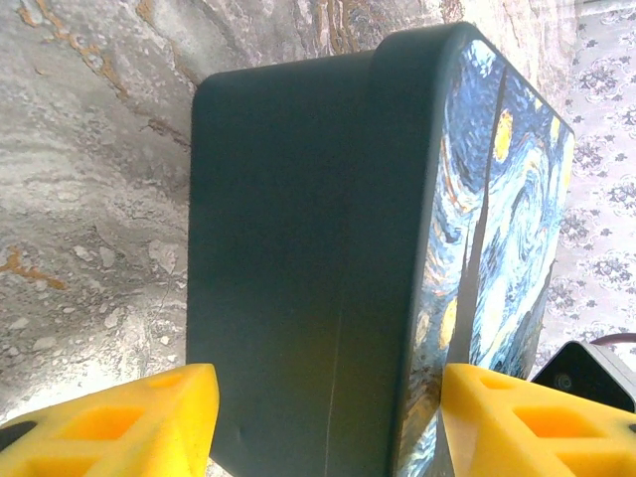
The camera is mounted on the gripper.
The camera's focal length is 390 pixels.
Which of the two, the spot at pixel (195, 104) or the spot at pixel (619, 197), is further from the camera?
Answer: the spot at pixel (619, 197)
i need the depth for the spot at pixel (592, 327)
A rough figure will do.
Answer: 0.62 metres
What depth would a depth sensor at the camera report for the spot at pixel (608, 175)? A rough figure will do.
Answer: 0.60 metres
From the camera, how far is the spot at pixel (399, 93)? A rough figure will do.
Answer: 0.07 metres
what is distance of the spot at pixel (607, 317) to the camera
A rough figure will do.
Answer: 0.61 metres
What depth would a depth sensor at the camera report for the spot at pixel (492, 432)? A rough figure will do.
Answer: 0.07 metres
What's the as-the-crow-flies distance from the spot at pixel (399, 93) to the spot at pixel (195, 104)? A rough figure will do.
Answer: 0.07 metres
